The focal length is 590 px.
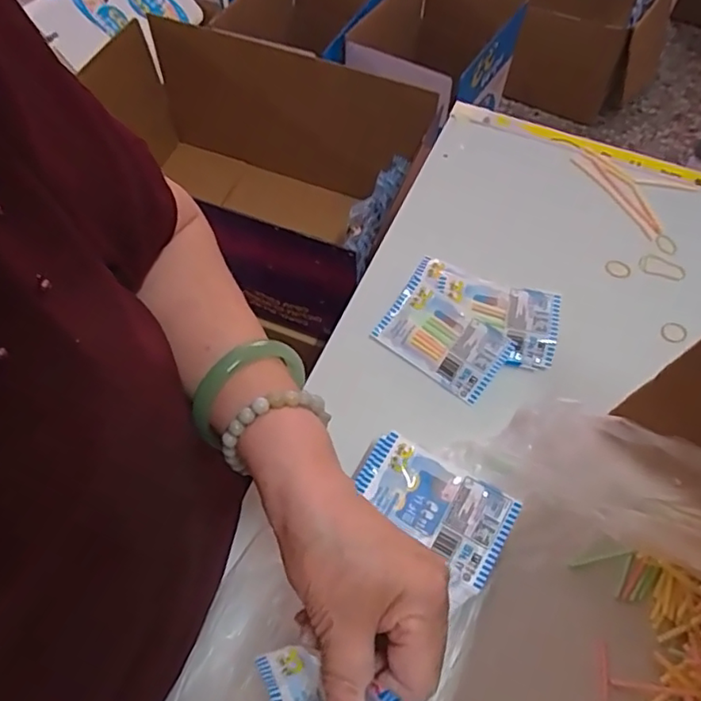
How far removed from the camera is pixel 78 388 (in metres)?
0.245

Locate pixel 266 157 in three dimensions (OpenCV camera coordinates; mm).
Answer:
(-131, -301, 911)

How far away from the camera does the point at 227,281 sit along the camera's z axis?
0.385 m

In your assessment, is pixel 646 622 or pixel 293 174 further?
pixel 293 174

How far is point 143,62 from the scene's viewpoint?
2.774ft

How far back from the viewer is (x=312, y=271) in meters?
0.646

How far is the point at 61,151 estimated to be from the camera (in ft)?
0.856

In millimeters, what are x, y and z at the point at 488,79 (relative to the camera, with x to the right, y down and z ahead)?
(271, -533, 1151)

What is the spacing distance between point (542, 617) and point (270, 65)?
735 mm

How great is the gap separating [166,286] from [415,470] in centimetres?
21.2

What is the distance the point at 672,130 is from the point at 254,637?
5.987 ft

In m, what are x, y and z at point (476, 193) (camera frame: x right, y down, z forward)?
(0.138, -0.173, 0.642)

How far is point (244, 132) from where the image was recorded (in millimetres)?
889

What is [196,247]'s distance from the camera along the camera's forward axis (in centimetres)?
38.9

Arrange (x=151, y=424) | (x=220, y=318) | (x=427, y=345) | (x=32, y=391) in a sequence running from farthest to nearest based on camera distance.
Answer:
(x=427, y=345) → (x=220, y=318) → (x=151, y=424) → (x=32, y=391)

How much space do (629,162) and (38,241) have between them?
1.946 feet

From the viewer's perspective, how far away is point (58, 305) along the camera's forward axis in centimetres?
24.0

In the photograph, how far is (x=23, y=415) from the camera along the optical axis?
227 mm

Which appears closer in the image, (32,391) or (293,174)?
(32,391)

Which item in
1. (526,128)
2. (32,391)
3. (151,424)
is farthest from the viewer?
(526,128)

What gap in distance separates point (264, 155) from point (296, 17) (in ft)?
1.859

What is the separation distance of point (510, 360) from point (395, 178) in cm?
39.6

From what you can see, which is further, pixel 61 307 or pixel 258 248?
pixel 258 248
